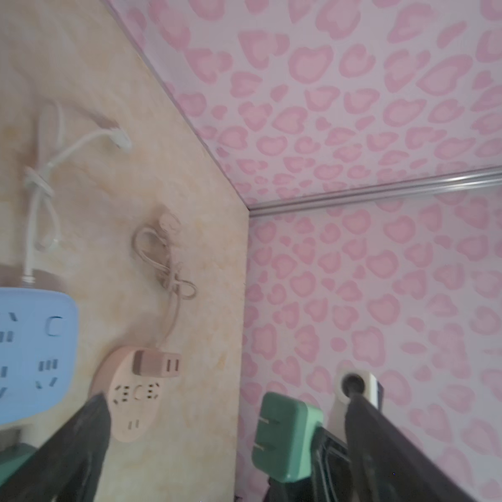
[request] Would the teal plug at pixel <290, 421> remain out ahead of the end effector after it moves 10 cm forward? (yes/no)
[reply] No.
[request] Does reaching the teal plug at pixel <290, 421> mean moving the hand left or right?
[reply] I'd say right.
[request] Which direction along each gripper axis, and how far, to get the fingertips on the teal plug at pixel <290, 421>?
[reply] The gripper should go 4.1 cm to the right, 7.4 cm down and 4.6 cm forward.
